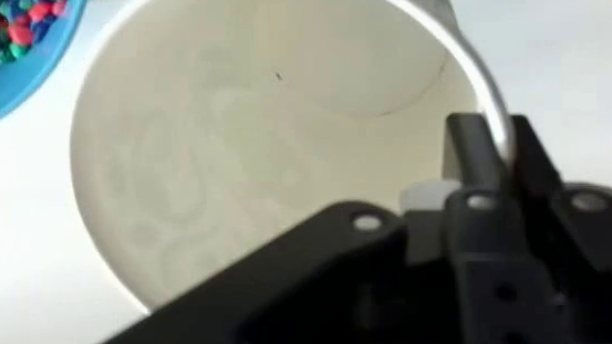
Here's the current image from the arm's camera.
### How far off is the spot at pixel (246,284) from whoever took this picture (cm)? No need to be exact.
11

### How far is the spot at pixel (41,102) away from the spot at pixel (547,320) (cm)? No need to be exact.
28

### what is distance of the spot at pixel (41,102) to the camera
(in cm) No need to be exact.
34

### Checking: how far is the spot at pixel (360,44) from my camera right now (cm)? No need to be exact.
26

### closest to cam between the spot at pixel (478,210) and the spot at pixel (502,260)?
spot at pixel (502,260)

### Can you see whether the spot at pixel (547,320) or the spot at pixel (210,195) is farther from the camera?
spot at pixel (210,195)

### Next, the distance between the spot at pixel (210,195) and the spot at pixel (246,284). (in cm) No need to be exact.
10

